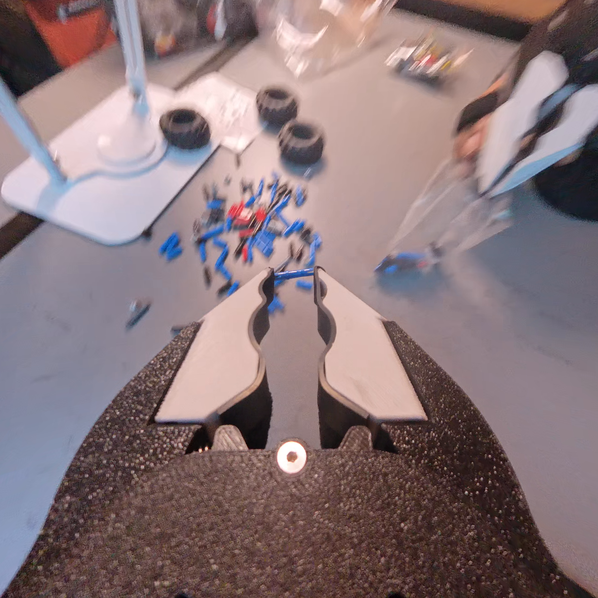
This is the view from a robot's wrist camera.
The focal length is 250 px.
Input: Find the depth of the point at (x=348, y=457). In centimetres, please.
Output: It's roughly 5.2 centimetres from the lens.
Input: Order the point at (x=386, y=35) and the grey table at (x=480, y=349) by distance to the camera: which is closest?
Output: The grey table at (x=480, y=349) sits closer.
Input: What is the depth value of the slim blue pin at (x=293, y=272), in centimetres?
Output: That's 15.4 centimetres.
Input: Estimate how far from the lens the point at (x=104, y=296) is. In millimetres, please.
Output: The camera is 221 millimetres from the point at (x=104, y=296).
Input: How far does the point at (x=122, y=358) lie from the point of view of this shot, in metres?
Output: The point at (x=122, y=358) sits about 0.201 metres away.
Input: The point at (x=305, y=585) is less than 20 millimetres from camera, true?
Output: No
